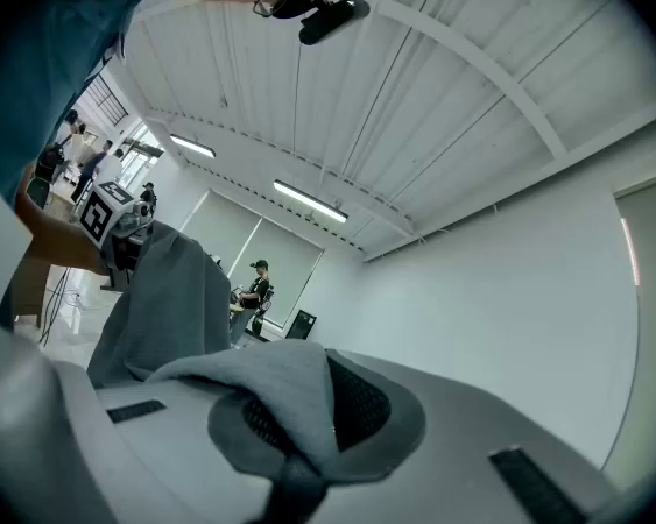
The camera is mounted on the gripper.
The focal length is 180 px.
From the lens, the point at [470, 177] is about 1.27 m away.
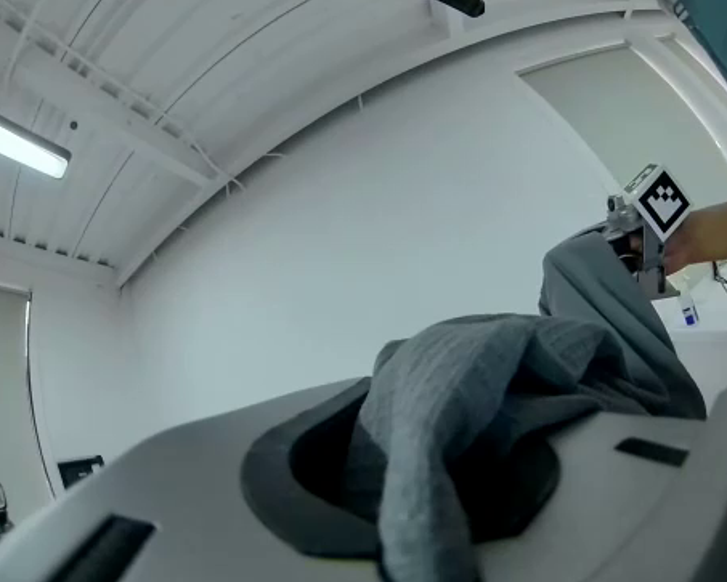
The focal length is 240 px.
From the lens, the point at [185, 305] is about 1.73 m away.
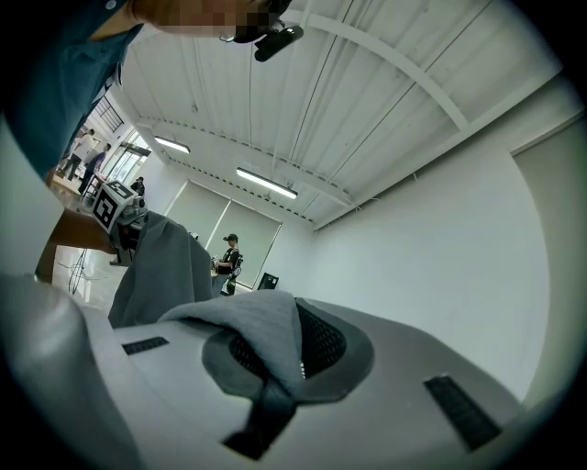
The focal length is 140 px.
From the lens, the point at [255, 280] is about 3.69 m away.
